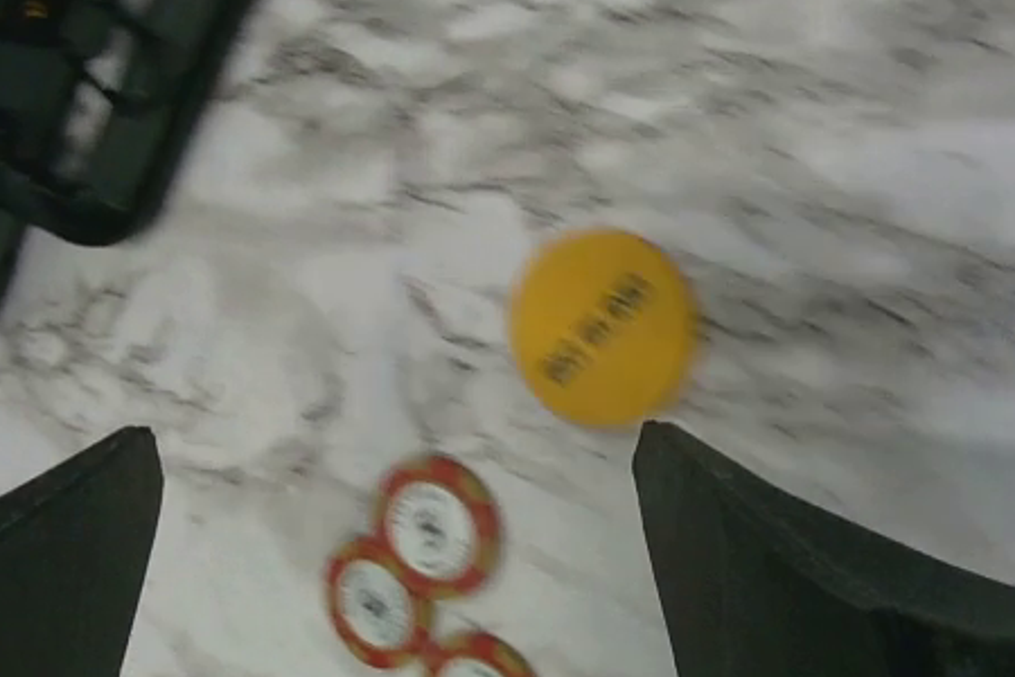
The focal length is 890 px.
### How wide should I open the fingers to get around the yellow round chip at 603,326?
48 millimeters

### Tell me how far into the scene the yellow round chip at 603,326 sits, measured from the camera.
210 millimeters

